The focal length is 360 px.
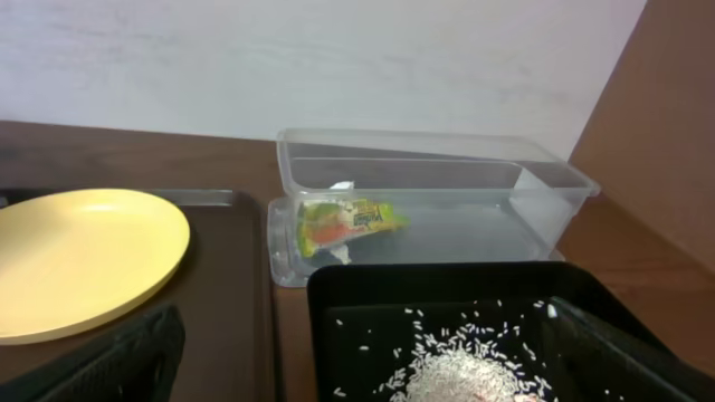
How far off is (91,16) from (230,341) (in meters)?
0.49

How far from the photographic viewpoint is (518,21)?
554mm

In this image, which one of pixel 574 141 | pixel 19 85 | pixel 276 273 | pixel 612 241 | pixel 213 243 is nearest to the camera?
pixel 276 273

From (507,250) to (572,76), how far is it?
401 mm

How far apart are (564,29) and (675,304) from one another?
0.42m

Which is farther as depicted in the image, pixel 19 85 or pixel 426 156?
pixel 19 85

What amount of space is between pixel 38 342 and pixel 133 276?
0.07 m

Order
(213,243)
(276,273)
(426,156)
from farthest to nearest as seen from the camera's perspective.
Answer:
1. (426,156)
2. (213,243)
3. (276,273)

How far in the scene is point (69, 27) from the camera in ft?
1.59

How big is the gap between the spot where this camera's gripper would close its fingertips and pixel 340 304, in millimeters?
225

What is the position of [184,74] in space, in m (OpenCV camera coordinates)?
(-0.250, -0.185, 0.534)

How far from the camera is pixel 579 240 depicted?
47.2 cm

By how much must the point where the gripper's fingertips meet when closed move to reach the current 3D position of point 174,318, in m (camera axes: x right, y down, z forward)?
(-0.046, -0.004, -0.002)

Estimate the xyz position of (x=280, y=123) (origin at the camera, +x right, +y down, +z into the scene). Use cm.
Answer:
(-11.9, -12.3, 59.0)

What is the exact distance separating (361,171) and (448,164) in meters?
0.11

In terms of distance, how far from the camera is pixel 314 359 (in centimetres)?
25.9

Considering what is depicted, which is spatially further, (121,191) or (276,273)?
(121,191)

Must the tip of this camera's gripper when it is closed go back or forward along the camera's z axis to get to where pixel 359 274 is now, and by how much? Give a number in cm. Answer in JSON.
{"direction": "forward", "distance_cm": 21.0}

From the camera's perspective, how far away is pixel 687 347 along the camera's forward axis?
0.34m

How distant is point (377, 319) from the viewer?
1.011 feet

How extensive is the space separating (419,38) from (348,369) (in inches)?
18.73

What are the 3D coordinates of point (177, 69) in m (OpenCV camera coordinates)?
(-0.260, -0.190, 0.529)

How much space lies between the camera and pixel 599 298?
0.33m

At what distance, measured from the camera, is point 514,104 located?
624 mm

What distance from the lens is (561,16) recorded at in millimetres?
557

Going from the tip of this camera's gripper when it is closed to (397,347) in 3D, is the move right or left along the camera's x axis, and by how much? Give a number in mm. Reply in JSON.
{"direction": "right", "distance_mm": 34}
